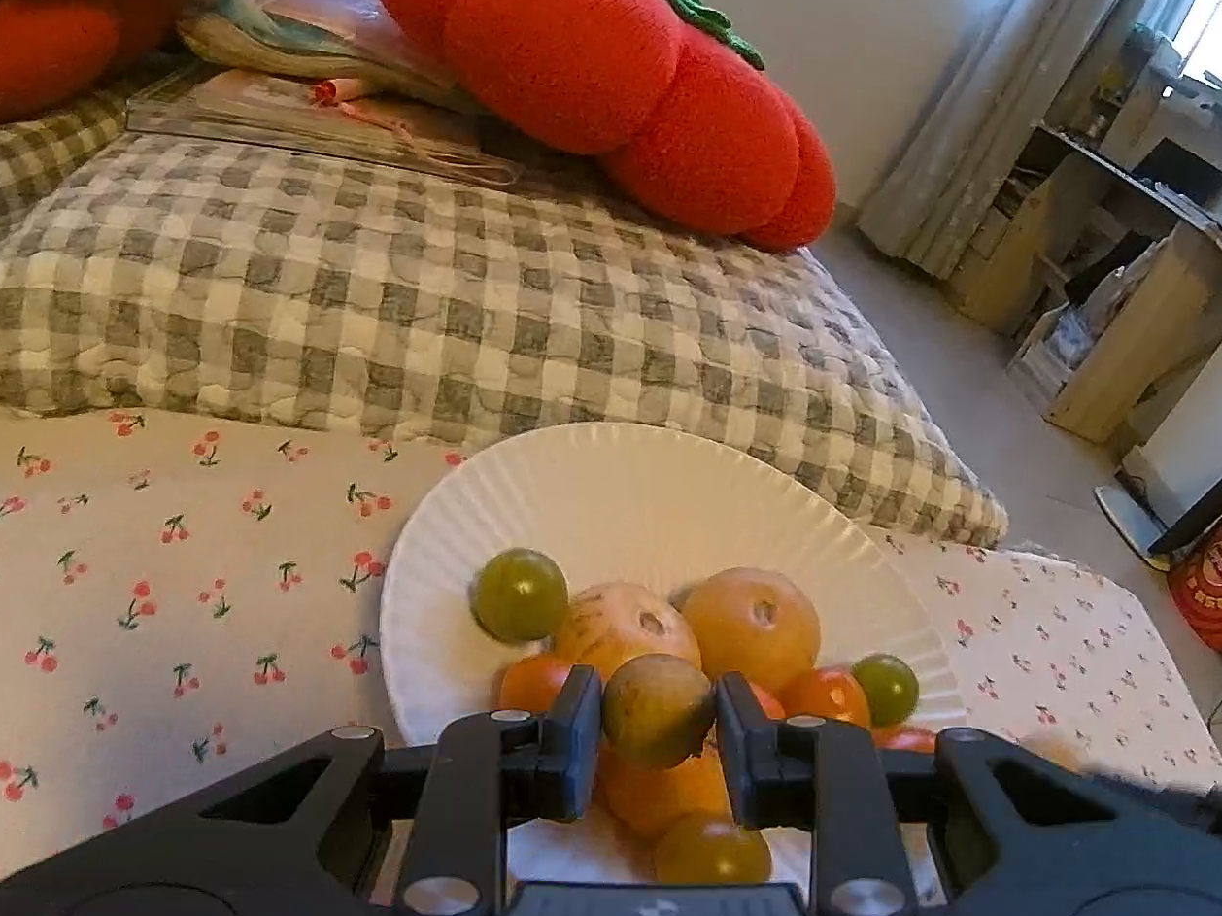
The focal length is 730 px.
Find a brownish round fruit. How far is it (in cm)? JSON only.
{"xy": [756, 625], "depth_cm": 24.5}
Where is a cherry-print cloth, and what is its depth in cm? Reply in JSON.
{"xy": [141, 602], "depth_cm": 20.3}
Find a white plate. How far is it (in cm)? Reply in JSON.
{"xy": [654, 506], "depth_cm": 29.1}
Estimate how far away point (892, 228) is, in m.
2.098
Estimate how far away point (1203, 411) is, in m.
1.531
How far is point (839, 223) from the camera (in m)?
2.276
